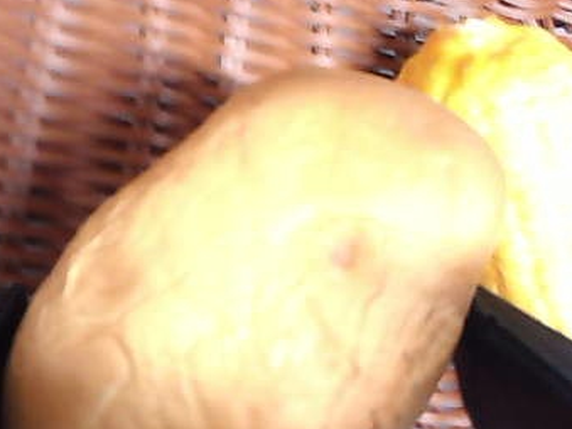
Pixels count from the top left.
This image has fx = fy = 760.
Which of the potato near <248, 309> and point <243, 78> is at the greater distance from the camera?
point <243, 78>
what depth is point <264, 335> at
0.097 m
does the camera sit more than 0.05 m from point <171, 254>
yes
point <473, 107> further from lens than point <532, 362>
yes
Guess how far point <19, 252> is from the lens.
0.178 m
